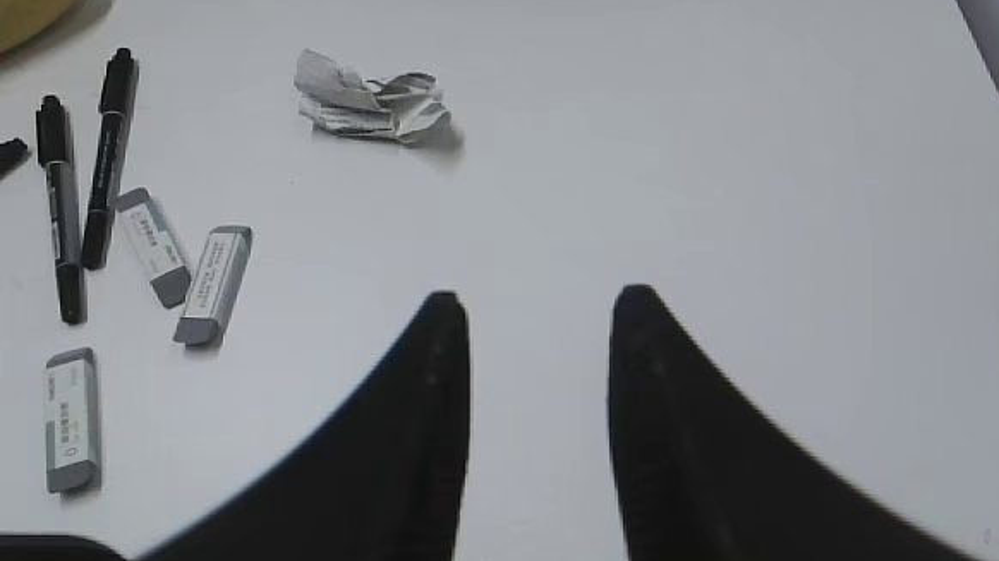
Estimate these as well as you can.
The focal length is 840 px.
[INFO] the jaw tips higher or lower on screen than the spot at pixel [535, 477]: higher
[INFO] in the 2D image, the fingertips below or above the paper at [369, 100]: below
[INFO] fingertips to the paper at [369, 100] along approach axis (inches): 11.2
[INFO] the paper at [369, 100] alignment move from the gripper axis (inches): left: 3.1, down: 2.3
